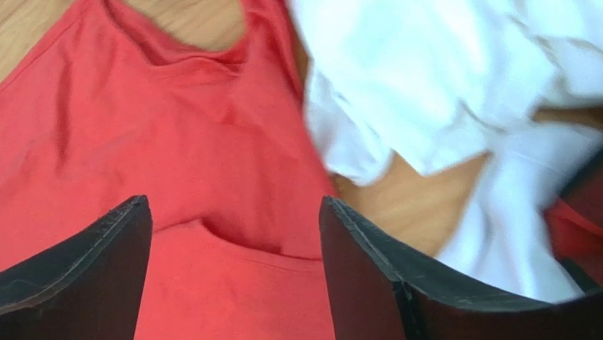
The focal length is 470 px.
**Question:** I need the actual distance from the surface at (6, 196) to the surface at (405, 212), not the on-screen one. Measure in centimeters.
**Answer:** 38.8

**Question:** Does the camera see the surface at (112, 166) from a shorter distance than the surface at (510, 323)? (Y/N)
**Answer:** N

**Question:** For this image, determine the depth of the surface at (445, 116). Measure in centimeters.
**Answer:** 29.3

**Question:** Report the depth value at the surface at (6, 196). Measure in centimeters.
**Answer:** 43.9

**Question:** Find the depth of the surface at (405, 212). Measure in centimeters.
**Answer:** 31.9

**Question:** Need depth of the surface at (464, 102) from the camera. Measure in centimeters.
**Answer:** 28.7

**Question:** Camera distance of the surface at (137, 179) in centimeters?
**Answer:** 39.0

